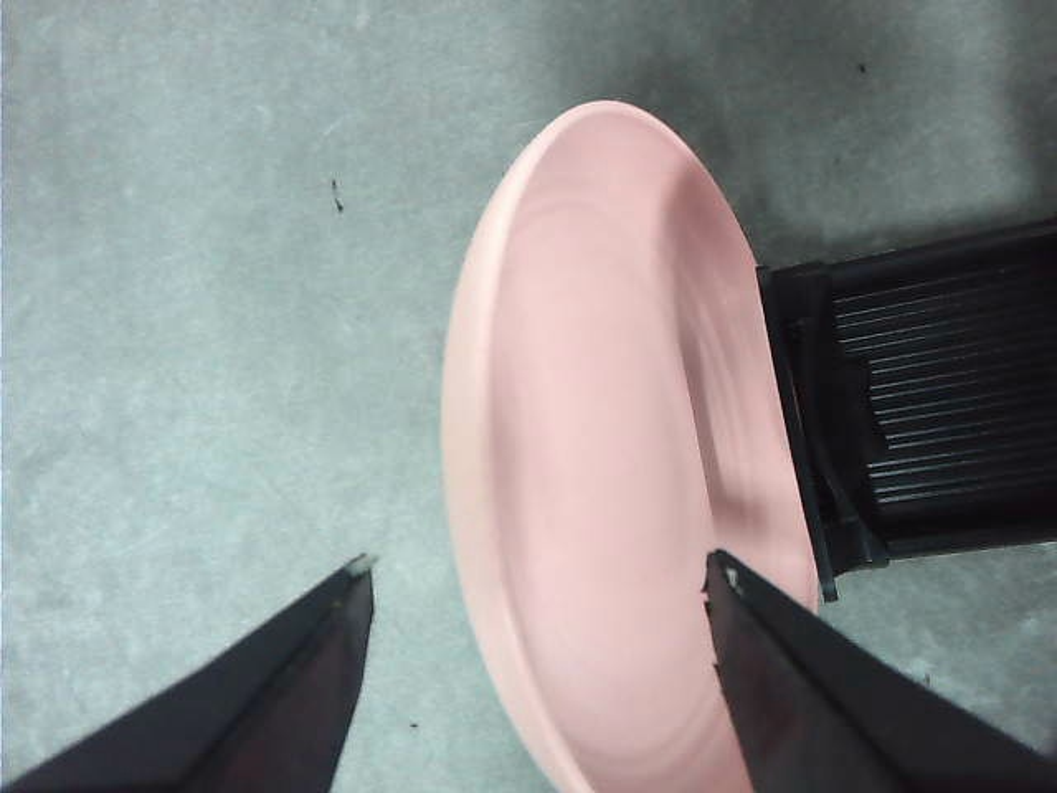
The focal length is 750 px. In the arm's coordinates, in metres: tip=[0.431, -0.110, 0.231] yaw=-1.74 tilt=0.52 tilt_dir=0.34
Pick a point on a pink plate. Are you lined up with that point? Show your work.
Pink plate: at (603, 446)
Where the gripper would land: (640, 528)
Error right in the picture ≈ -0.008 m
Error up in the picture ≈ 0.024 m
Picture right, in the arm's axes = (cos(yaw), sin(yaw)) = (cos(-1.74), sin(-1.74)) = (-0.168, -0.986)
Picture up, in the arm's axes = (-sin(yaw), cos(yaw)) = (0.986, -0.168)
Move = error right × picture right + error up × picture up = -0.008 × (-0.168, -0.986) + 0.024 × (0.986, -0.168) = (0.025, 0.004) m
Goal = tip + move = (0.431, -0.110) + (0.025, 0.004) = (0.456, -0.106) m
Distance to move = √(0.025² + 0.004²) = 0.025 m
Lined up (within 0.02 m)? 0.025 ≥ 0.02, so no
